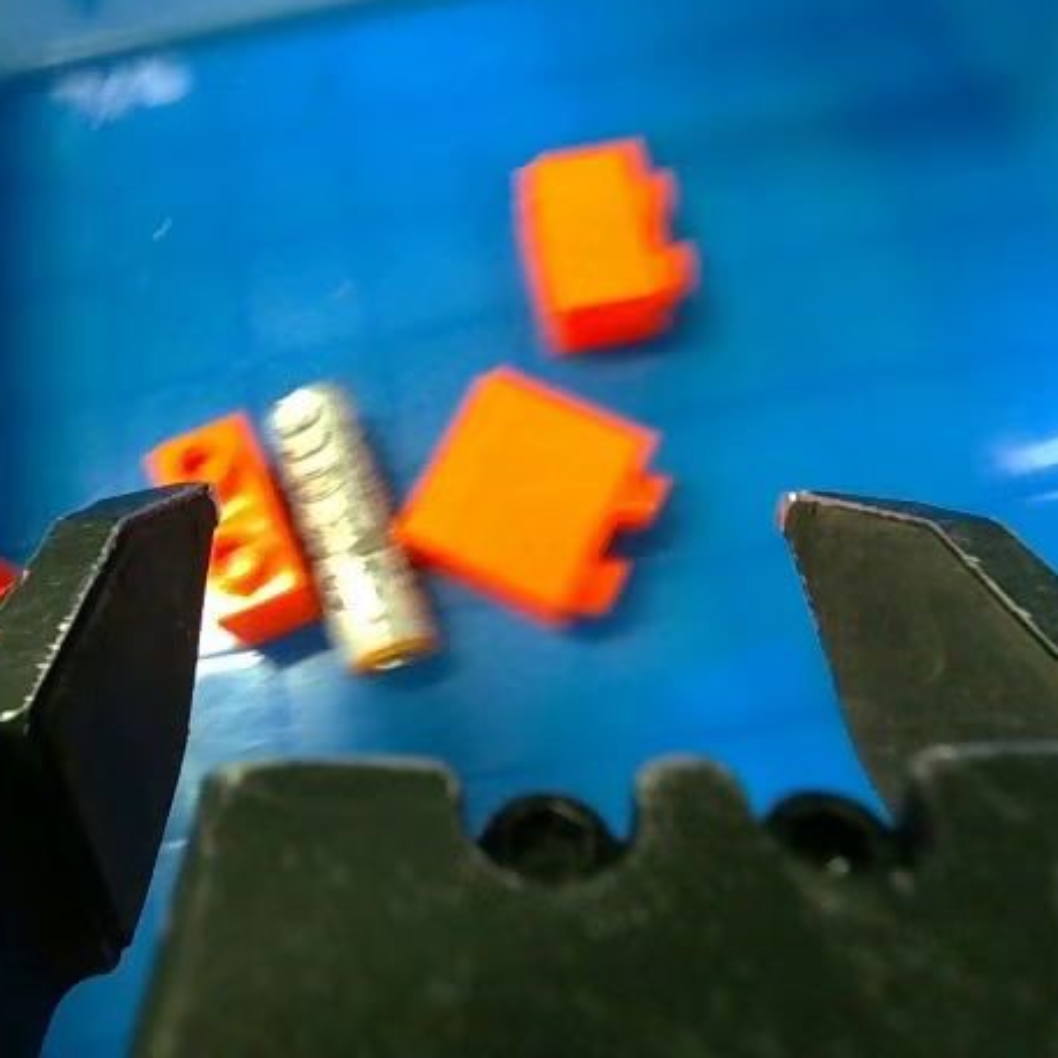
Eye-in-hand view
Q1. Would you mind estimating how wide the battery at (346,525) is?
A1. 1.6 centimetres

